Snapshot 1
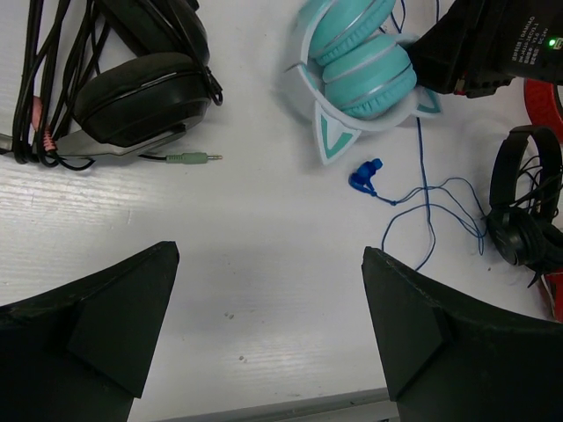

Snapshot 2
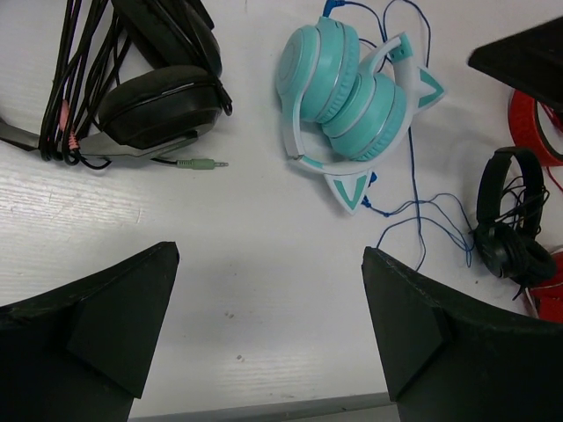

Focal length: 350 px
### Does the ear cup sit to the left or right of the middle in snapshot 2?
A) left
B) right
A) left

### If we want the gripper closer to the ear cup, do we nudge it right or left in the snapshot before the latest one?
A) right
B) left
A) right

